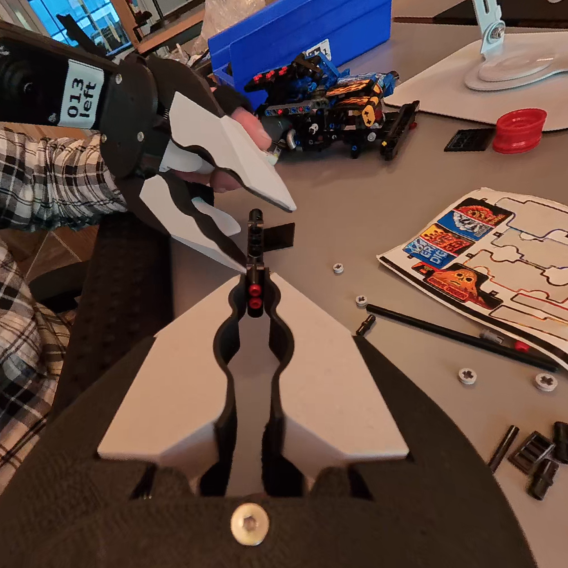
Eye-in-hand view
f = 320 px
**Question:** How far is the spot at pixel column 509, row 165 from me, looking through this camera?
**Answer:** 276 mm

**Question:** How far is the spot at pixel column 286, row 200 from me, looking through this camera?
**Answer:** 174 mm

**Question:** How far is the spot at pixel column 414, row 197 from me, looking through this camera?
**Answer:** 282 mm

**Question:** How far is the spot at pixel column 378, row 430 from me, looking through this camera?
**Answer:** 68 mm

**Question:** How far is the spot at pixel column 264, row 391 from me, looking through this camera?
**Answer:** 193 mm

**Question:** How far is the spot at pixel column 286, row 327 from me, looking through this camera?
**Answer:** 98 mm

